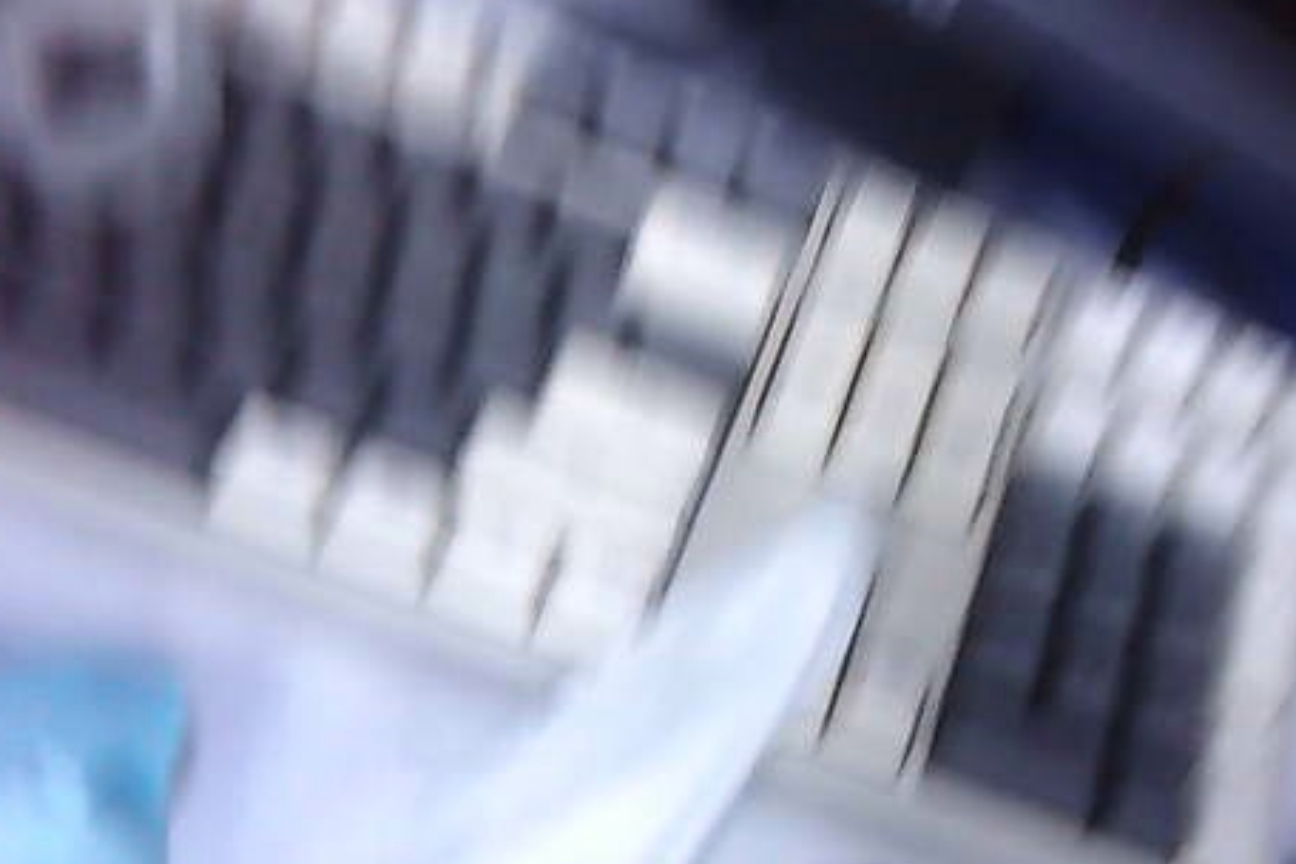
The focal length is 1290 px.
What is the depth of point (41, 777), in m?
0.22
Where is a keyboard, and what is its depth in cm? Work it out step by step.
Location: (498, 308)
Edges: (527, 664), (760, 96)
Span in pixels = sqrt((760 - 527)^2 + (664 - 96)^2) = 614 px
Actual span: about 14.9 cm
Distance = focal length * actual span / span in pixels = 1290 * 14.9 / 614 = 31.3 cm
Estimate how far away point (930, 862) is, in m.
0.31
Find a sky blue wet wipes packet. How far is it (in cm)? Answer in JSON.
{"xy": [49, 760], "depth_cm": 22.2}
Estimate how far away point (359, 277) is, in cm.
28.5
